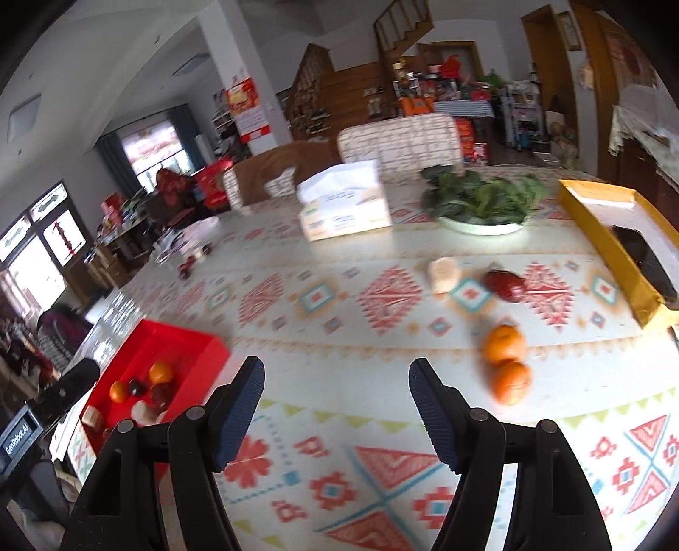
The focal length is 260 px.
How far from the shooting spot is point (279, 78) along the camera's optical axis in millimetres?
3879

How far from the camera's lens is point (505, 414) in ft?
0.500

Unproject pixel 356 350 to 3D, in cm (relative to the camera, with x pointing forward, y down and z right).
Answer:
(24.7, 5.6, 2.0)

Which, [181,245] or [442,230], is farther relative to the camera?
[181,245]

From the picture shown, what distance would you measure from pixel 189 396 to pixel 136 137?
687.8 centimetres

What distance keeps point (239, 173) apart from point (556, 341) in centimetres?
108.8

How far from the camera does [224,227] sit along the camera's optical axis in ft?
2.255

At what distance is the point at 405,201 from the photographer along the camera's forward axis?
0.460 meters

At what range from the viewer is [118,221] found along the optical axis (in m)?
2.928

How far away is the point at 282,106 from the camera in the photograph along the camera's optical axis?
8.560 ft

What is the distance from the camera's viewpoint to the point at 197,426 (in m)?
0.065

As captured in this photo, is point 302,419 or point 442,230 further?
point 442,230

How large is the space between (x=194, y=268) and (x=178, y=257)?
0.178 meters

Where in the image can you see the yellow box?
(603, 237)

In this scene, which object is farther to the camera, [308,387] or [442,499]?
[308,387]

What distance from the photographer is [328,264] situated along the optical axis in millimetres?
374

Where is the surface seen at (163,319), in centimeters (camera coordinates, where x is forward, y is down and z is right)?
(41.5, 5.1, -32.7)

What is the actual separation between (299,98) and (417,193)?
3.480 m
